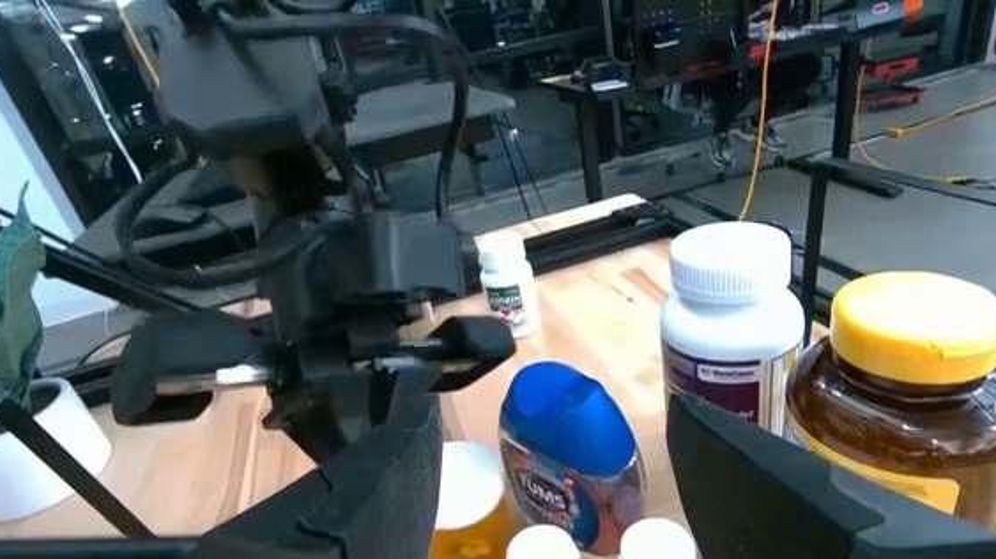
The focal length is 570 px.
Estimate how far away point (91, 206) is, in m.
3.131
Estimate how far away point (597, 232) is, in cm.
71.3
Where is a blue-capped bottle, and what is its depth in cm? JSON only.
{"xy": [566, 443], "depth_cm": 23.2}
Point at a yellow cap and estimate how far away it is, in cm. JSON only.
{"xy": [917, 321], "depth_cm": 16.9}
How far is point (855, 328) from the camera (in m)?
0.175
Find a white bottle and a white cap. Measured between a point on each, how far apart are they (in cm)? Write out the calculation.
White bottle: at (733, 317), depth ≈ 24.2 cm
White cap: at (733, 259), depth ≈ 23.9 cm
Gap across the image ≈ 2.4 cm
Depth gap = 24.2 − 23.9 = 0.3 cm
Distance = √(gap across the image² + depth gap²) = √(2.4² + 0.3²) = 2.4 cm
